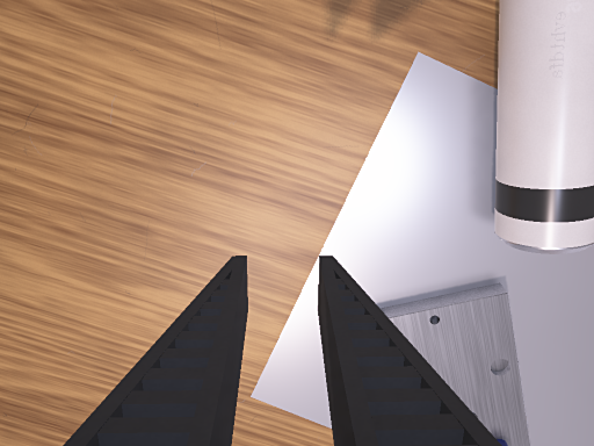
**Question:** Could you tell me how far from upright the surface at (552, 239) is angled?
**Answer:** 74 degrees.

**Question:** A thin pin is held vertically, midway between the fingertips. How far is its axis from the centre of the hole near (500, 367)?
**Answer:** 184 mm.

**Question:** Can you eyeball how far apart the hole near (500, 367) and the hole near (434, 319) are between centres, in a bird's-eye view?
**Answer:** 56 mm.

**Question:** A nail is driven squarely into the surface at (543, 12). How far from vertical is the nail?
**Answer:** 36 degrees.

